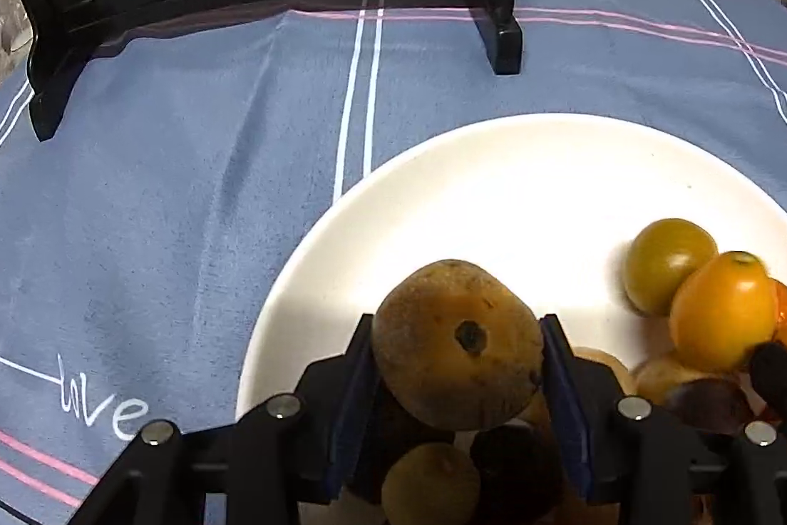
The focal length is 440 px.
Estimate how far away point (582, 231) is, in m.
0.18
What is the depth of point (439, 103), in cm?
24.5
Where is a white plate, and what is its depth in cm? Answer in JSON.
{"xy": [542, 199], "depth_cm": 18.5}
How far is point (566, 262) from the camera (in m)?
0.18
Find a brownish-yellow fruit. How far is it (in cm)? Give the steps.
Pixel: (458, 347)
Edges: (393, 289), (522, 410)
Apparent size = √((522 - 393)² + (410 - 289)²) = 177 px
True size ≈ 4.4 cm
Distance from the camera = focal length × true size / apparent size = 440 × 4.4 / 177 = 10.9 cm
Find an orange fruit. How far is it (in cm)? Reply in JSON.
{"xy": [724, 308], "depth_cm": 11.2}
